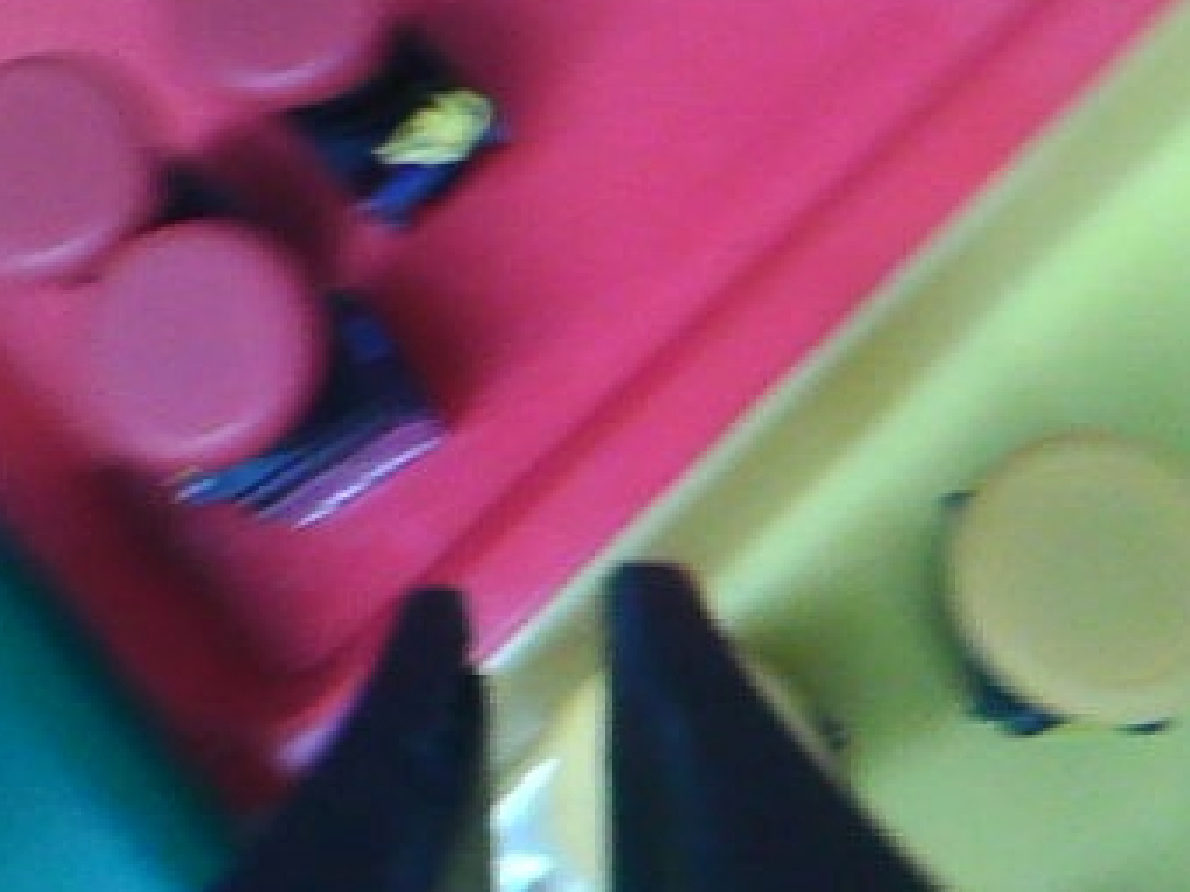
<question>will need to grip the red button at (208, 337), how wide is it
A) 3.5 cm
B) 7.3 cm</question>
<answer>A)</answer>
<question>How far is the red button at (208, 337) from me, looking through this camera?
A) 25.3 cm
B) 12.8 cm
C) 6.5 cm</question>
<answer>A)</answer>
